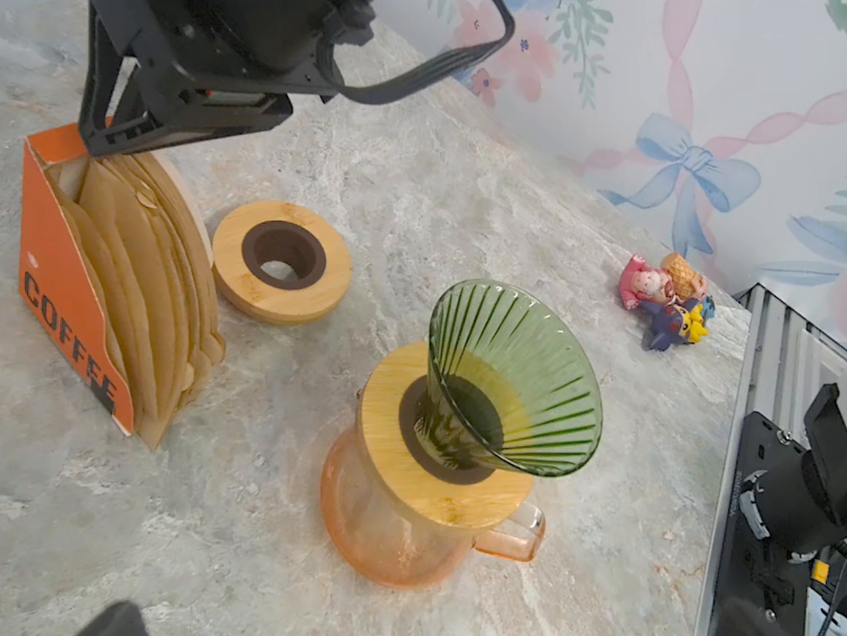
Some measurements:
To touch the green ribbed dripper at [526, 375] and then the carafe at [392, 542], should the gripper travel to the right or left? left
Counting the carafe at [392, 542] and the green ribbed dripper at [526, 375], how many lie further right in the image than the green ribbed dripper at [526, 375]: none or one? none
If the orange box at [62, 265] gets towed away from the middle of the image, which side goes last, right or left? right
Cropping away the lower part of the picture bit by bit, which of the green ribbed dripper at [526, 375] or the carafe at [392, 542] is the last to remain? the green ribbed dripper
